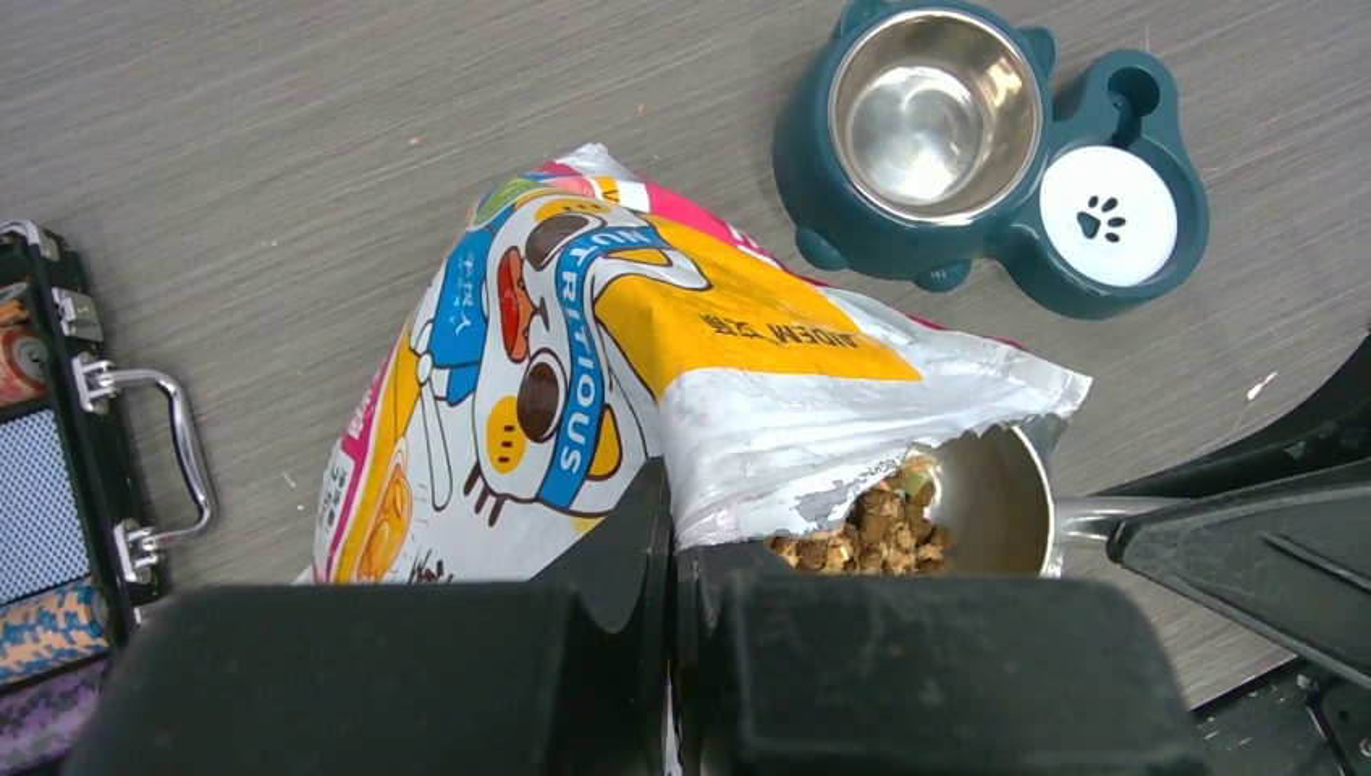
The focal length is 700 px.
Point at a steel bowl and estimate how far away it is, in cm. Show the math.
Location: (935, 97)
Edge pixels: (828, 115), (1041, 115)
Span in pixels = 1041 - 828 = 213 px
Actual span ≈ 11.9 cm
Depth = focal length × actual span / span in pixels = 700 × 11.9 / 213 = 39.1 cm
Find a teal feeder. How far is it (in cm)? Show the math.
Location: (944, 168)
Edge pixels: (782, 113), (1205, 198)
Span in pixels = √((1205 - 782)² + (198 - 113)²) = 431 px
Actual span ≈ 26.0 cm
Depth = focal length × actual span / span in pixels = 700 × 26.0 / 431 = 42.2 cm
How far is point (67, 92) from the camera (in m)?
0.432
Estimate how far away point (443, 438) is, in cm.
19.4
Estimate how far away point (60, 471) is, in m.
0.372
